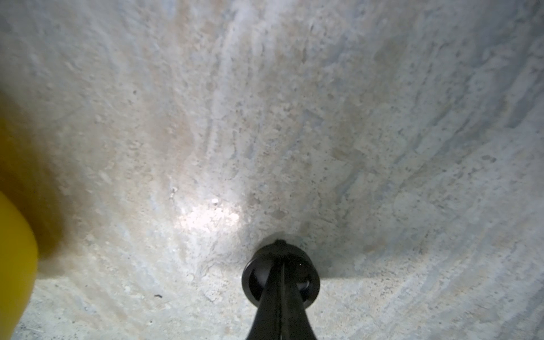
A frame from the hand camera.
In this wrist-cam shot, is the black round plug at (x=253, y=280) on the left or the right side of the fingers?
a. right b. left
Answer: b
